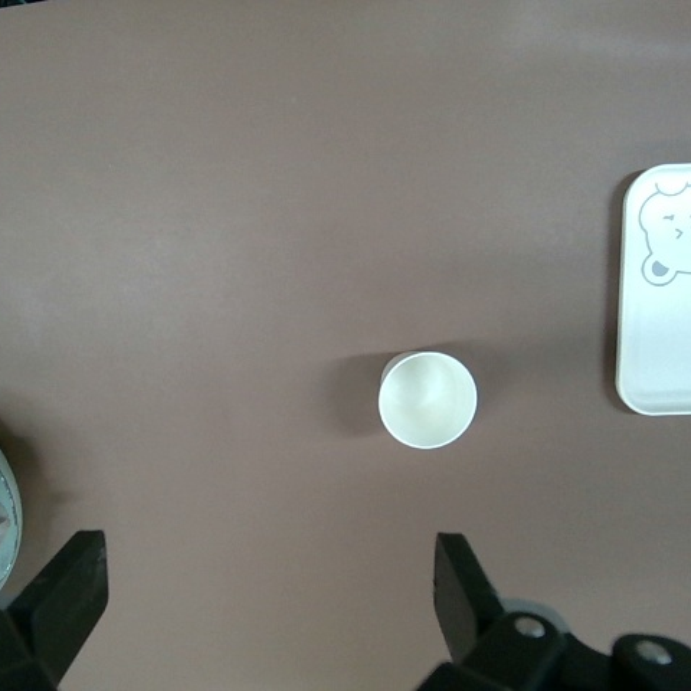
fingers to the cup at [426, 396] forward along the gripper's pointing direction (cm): 36
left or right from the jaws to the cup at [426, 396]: right
